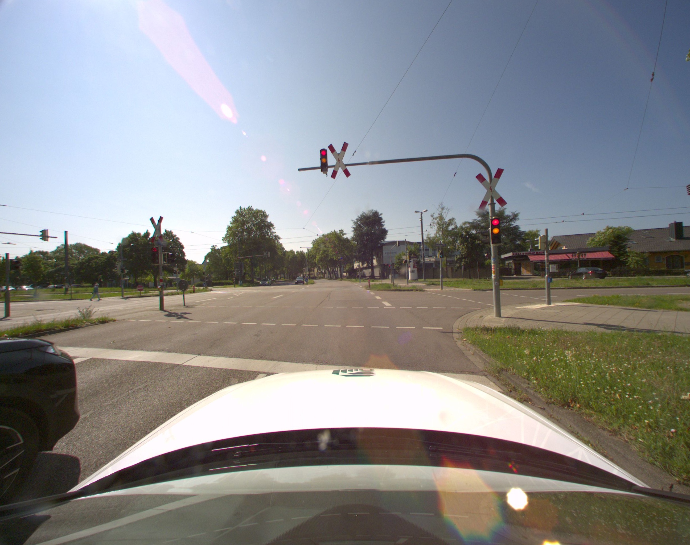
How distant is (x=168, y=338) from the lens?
6.34m

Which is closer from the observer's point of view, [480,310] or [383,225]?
[480,310]

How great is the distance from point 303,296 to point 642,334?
618 inches

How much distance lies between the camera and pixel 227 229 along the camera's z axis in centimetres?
5822

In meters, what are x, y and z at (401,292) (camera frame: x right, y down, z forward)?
(3.64, 1.49, 18.11)

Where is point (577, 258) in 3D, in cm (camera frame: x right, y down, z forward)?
(3228, -169, 3661)

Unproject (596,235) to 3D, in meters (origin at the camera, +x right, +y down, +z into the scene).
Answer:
(38.27, -5.50, 40.03)

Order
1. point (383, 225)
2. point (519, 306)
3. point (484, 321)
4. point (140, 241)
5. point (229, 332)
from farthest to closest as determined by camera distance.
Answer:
point (383, 225), point (140, 241), point (519, 306), point (484, 321), point (229, 332)

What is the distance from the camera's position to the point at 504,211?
6760 cm

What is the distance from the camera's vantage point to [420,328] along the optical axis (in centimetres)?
688

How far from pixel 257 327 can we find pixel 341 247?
54373 mm

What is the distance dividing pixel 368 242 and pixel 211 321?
5918 cm

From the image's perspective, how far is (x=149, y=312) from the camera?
11.5 meters

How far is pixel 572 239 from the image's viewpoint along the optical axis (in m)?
46.4

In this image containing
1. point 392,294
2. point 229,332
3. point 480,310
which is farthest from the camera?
point 392,294

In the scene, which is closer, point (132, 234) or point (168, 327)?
point (168, 327)

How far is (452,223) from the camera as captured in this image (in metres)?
46.2

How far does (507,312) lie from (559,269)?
1411 inches

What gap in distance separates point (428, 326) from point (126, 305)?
68.0ft

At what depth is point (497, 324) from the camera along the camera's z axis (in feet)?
23.1

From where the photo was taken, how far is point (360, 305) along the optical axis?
468 inches

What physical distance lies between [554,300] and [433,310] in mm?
6848

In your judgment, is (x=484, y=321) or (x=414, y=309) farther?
(x=414, y=309)
